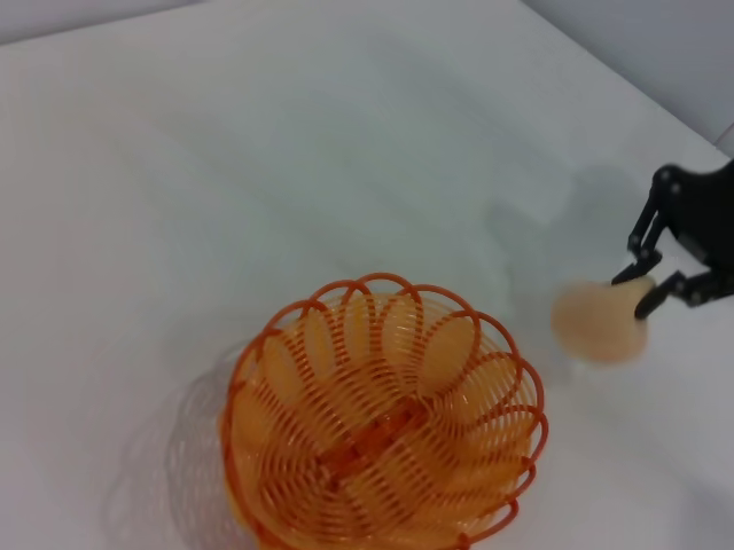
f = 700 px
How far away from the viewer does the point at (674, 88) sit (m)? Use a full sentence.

The point at (674, 88) appears at a camera distance of 0.758 m.

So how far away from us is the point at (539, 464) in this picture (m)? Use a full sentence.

The point at (539, 464) has a depth from the camera of 0.389 m.

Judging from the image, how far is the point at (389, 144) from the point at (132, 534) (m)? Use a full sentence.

The real-world distance between the point at (389, 144) and the point at (132, 534) is approximately 0.336 m.

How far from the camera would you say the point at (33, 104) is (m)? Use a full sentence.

The picture puts the point at (33, 104) at a depth of 0.406 m.

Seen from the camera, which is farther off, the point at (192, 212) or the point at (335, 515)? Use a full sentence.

In terms of distance to the camera, between the point at (192, 212) and the point at (335, 515) the larger belongs to the point at (192, 212).

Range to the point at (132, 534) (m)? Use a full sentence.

The distance between the lens and the point at (132, 534) is 0.284 m.

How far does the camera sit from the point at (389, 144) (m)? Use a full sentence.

Along the camera's viewing axis, the point at (389, 144) is 0.526 m out.

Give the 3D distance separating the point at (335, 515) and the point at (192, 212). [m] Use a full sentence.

Going straight from the point at (335, 515) to the point at (192, 212) covers 0.192 m.

